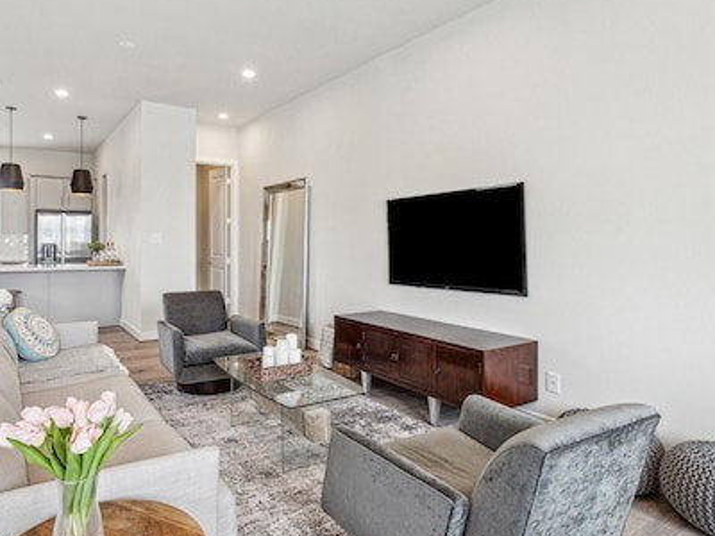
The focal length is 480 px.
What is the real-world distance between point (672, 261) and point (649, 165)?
0.55 metres

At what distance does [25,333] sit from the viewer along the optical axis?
290 cm

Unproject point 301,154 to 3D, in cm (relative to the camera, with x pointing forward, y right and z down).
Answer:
(563, -72, -138)

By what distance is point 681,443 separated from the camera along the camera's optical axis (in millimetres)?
2622

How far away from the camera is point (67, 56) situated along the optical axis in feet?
13.0

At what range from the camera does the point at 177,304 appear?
13.3 feet

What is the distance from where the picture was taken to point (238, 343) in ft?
12.5

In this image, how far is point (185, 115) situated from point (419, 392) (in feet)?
14.5

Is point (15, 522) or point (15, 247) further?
point (15, 247)

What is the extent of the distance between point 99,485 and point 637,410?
158 cm

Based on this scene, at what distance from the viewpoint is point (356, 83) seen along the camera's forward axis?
4830 mm

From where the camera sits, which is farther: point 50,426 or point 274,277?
point 274,277

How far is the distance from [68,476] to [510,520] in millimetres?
1113

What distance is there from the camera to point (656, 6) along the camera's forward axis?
2.84 m

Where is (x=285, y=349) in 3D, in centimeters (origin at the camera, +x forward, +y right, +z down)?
(318, -51, 54)

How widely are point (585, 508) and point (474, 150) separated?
2768mm

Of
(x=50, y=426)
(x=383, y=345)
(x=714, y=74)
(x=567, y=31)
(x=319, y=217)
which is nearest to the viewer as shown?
(x=50, y=426)

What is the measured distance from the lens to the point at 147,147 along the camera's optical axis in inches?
214

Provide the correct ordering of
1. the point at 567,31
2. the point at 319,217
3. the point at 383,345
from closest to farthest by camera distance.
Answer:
the point at 567,31 → the point at 383,345 → the point at 319,217

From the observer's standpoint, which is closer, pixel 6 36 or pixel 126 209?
pixel 6 36

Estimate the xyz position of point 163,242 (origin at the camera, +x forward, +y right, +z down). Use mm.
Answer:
(5607, -2449, -327)

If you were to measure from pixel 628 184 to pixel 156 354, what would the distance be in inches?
175

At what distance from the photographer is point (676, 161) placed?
111 inches
